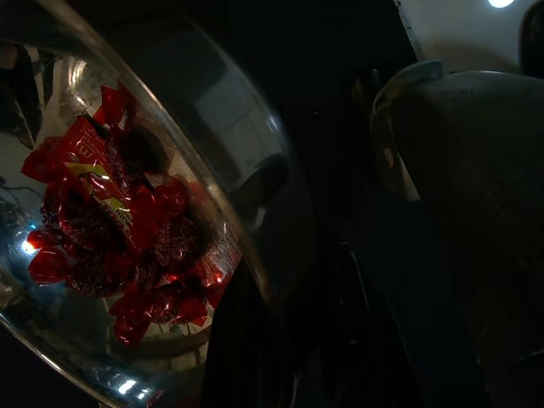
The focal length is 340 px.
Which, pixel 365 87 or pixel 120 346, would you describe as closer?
pixel 120 346

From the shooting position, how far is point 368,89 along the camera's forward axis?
0.59 meters

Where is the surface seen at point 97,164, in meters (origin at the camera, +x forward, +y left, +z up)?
(0.145, 0.076, 0.017)

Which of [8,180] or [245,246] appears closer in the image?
[245,246]

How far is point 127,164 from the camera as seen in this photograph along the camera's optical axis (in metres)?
0.14

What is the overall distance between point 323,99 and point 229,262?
52.8 centimetres

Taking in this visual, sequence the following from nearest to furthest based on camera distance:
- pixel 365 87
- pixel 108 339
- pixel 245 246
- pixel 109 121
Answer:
1. pixel 245 246
2. pixel 109 121
3. pixel 108 339
4. pixel 365 87

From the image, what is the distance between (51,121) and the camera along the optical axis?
0.15 meters

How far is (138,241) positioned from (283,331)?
112 mm

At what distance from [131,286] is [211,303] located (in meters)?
0.04

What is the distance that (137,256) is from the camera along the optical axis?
16.5 centimetres

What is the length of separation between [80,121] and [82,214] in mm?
45

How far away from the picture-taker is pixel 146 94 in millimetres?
60

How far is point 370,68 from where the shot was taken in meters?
0.59

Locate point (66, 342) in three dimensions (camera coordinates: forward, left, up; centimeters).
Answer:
(19.8, 12.2, -8.1)

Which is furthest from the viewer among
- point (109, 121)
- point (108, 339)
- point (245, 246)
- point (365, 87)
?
point (365, 87)

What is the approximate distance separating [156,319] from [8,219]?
10.0 centimetres

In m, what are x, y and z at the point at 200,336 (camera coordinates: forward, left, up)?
(0.181, 0.039, -0.070)

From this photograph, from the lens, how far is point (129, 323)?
0.19 meters

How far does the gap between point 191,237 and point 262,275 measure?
0.09m

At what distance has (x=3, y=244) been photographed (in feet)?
0.61

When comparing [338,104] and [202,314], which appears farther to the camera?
[338,104]

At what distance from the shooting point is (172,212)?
0.478 feet
